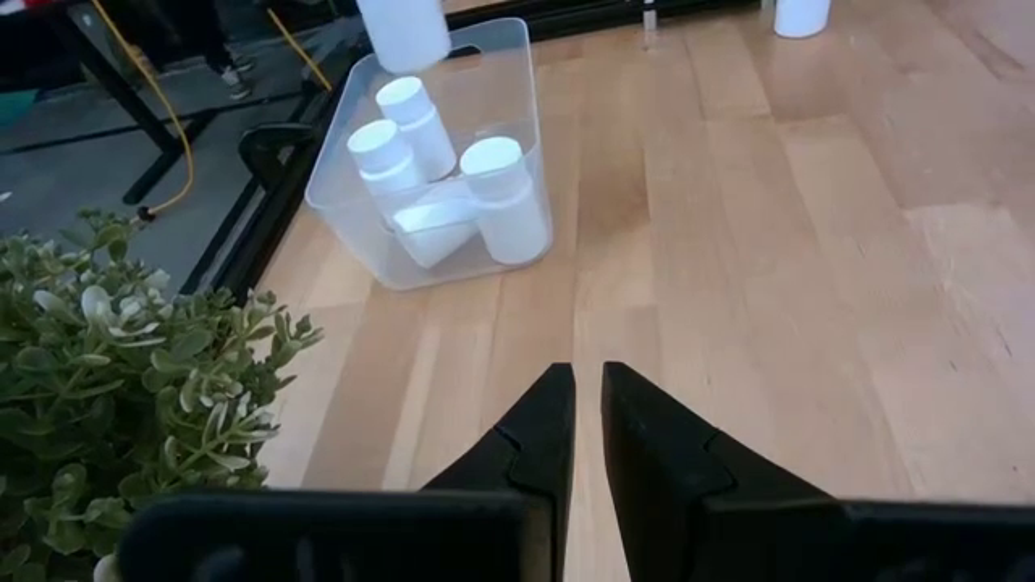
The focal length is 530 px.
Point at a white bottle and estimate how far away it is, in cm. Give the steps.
Pixel: (408, 107)
Edge pixels: (405, 136), (439, 117)
Size in the image = √((439 − 405)² + (136 − 117)²) = 39 px
Real size ≈ 2.6 cm
Depth = focal length × real size / size in the image = 530 × 2.6 / 39 = 35.3 cm
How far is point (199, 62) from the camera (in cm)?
319.4
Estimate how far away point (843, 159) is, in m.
0.333
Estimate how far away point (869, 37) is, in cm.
41.3
